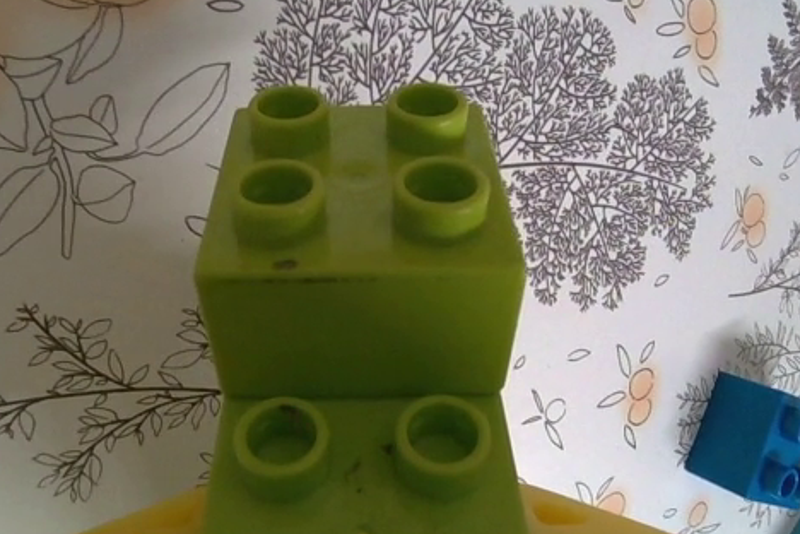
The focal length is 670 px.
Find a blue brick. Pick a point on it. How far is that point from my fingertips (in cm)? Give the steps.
Where the fingertips would meet: pixel (365, 517), depth ≈ 9.4 cm
Blue brick: pixel (759, 444), depth ≈ 18.2 cm
Forward = object depth - fingertip depth = 18.2 - 9.4 = 8.8 cm
Right of the fingertips ≈ 11.0 cm
Down from the fingertips ≈ 1.3 cm
Straight-line distance = √(forward² + right² + down²) = √(8.8² + 11.0² + 1.3²) = 14.1 cm
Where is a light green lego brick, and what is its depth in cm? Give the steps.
Pixel: (368, 519)
Edge pixels: (206, 521), (524, 517)
Span in the image = √((524 - 206)² + (521 - 517)²) = 318 px
True span ≈ 3.2 cm
Depth = focal length · true span / span in the image = 670 · 3.2 / 318 = 6.7 cm
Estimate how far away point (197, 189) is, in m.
0.114
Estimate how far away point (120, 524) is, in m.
0.079
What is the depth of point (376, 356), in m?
0.075
